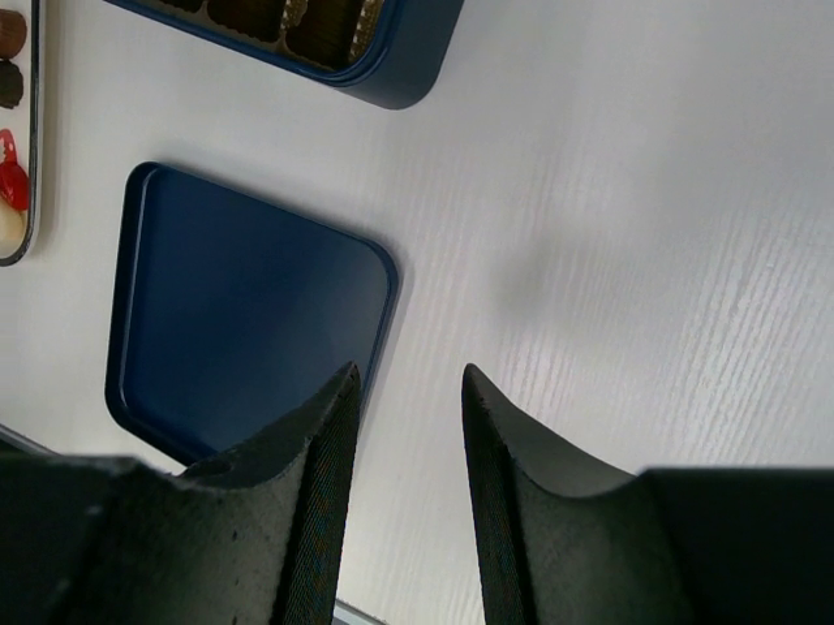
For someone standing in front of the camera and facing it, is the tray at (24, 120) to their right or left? Right
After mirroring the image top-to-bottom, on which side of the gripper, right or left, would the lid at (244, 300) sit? Left
